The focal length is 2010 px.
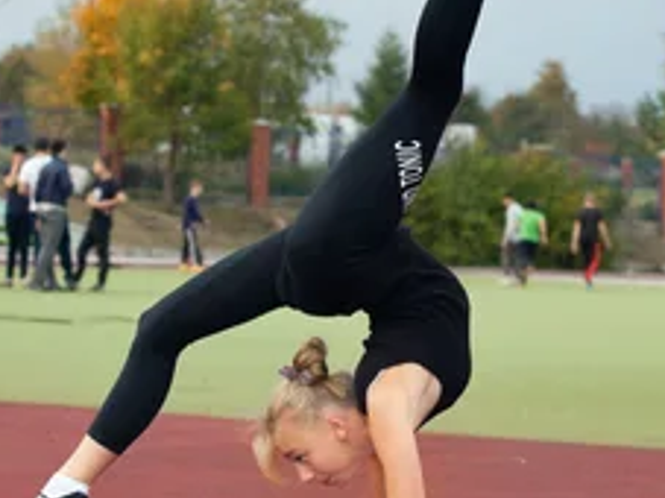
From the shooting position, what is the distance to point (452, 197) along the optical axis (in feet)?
165

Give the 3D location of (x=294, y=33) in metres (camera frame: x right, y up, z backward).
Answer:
(-1.25, 7.09, -66.26)

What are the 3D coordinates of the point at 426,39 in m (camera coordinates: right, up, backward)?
(0.27, 0.61, -5.80)

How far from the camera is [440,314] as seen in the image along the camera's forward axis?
19.6ft

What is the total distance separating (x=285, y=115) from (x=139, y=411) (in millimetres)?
61069

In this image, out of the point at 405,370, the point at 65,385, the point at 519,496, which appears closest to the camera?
the point at 405,370

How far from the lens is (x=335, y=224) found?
572 centimetres

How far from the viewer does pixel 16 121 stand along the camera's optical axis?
191 ft

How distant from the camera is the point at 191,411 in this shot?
13017 millimetres

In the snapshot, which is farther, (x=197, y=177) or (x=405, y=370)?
(x=197, y=177)

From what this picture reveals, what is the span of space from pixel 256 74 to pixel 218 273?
197ft

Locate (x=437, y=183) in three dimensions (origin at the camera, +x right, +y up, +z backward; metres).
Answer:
(2.64, 1.65, -50.27)

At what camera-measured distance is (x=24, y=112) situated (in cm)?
5960

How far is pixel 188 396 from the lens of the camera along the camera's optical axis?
14.1 meters

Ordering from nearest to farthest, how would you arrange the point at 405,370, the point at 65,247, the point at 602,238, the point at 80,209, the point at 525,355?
the point at 405,370 < the point at 525,355 < the point at 65,247 < the point at 602,238 < the point at 80,209

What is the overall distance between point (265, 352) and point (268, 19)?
4870cm

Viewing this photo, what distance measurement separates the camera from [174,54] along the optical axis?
57.2m

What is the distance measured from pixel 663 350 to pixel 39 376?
7879 millimetres

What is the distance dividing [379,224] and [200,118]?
51.5 meters

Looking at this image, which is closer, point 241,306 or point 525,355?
point 241,306

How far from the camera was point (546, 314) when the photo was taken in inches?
1082

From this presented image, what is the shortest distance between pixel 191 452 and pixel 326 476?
4.89m

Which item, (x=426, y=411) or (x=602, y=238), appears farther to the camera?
(x=602, y=238)
